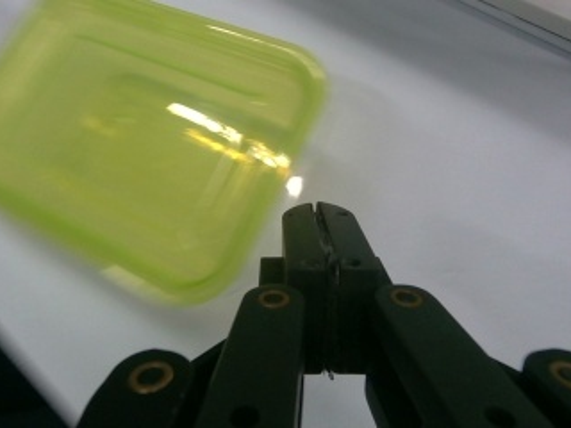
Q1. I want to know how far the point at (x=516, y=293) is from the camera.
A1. Roughly 16.6 cm

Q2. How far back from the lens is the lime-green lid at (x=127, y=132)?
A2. Roughly 21.2 cm

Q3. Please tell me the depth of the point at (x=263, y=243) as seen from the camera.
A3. Roughly 18.6 cm

